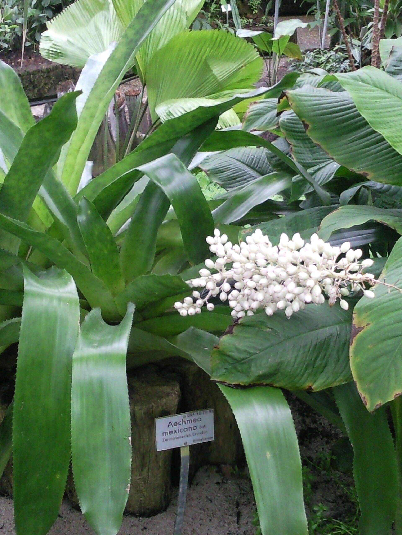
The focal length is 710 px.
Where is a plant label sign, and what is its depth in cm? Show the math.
Pixel: (184, 429)
Endpoints: (156, 436), (213, 422)
Apparent size = √((213 - 156)² + (436 - 422)²) = 59 px
Physical size ≈ 11.6 cm
Depth = focal length · physical size / apparent size = 710 · 11.6 / 59 = 139.6 cm
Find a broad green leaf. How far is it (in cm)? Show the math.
Pixel: (155, 148)
Endpoints: (76, 198), (261, 88)
Apparent size = √((261 - 76)² + (198 - 88)²) = 215 px
Physical size ≈ 44.5 cm
Depth = focal length · physical size / apparent size = 710 · 44.5 / 215 = 147.0 cm
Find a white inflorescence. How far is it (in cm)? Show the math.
Pixel: (277, 275)
Endpoints: (187, 282), (372, 264)
Apparent size = √((372 - 187)² + (282 - 264)²) = 186 px
Physical size ≈ 29.3 cm
Depth = focal length · physical size / apparent size = 710 · 29.3 / 186 = 111.8 cm
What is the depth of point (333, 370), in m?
1.25
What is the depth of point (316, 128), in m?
1.50
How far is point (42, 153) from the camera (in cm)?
130.8
